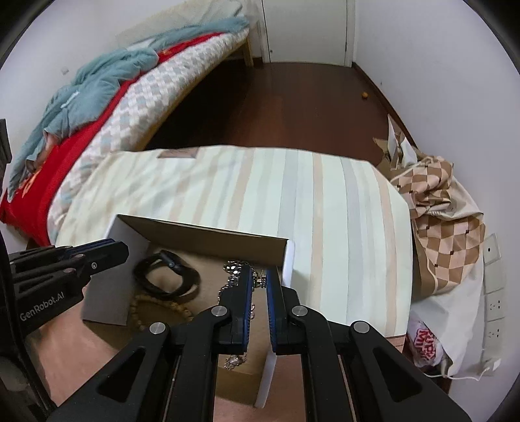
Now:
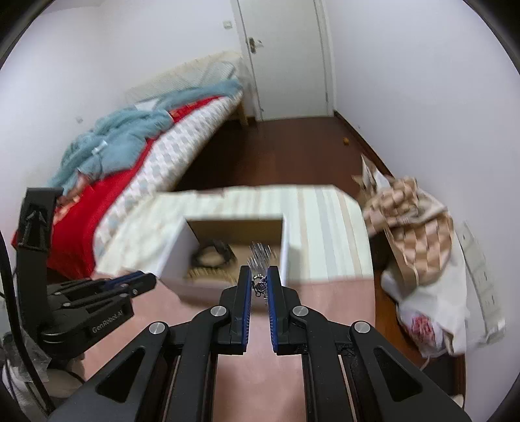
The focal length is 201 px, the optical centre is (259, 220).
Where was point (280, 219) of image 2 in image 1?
[283, 238]
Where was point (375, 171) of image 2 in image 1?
[403, 139]
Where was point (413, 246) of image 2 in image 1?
[436, 245]
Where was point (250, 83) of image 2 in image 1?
[258, 22]
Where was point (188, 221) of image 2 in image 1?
[124, 218]
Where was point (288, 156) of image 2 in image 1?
[297, 102]
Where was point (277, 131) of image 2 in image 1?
[286, 75]
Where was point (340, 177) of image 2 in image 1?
[359, 137]
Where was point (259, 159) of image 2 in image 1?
[262, 102]
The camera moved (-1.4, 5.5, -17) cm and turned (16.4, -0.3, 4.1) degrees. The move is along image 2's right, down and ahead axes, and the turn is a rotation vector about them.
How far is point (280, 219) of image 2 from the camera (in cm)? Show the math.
Same point in image 1: (283, 238)
Lens distortion: small
With the camera's turn undone = (283, 238) rotated by (-16.4, 0.3, -4.1) degrees = (289, 297)
Parallax in y = 297 - 219 = 78 px
Pixels from centre = 297 - 220 = 77 px
Depth = (focal length * move down - pixels from centre * move ahead) / parallax = (201 * 5.5 - 77 * (-17)) / 78 = (1105.5 - (-1309)) / 78 = 2414.5 / 78 = 31.0 cm
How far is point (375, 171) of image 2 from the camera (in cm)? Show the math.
Same point in image 1: (403, 139)
Lens distortion: too large to triangulate
Estimated depth ~ 79.1 cm
